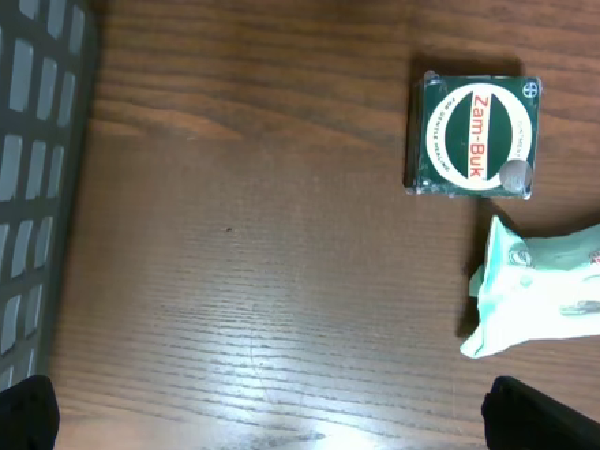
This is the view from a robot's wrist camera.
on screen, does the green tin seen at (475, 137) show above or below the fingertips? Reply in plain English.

In the picture, the green tin seen at (475, 137) is above the fingertips.

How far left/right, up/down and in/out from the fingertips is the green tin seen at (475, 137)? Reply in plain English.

111 millimetres to the right, 22 millimetres up and 163 millimetres forward, relative to the hand.

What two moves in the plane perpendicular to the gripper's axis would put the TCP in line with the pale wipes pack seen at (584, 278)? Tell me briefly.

Go 163 millimetres to the right and 41 millimetres down.

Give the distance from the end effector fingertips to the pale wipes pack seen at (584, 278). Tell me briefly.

Roughly 209 millimetres.

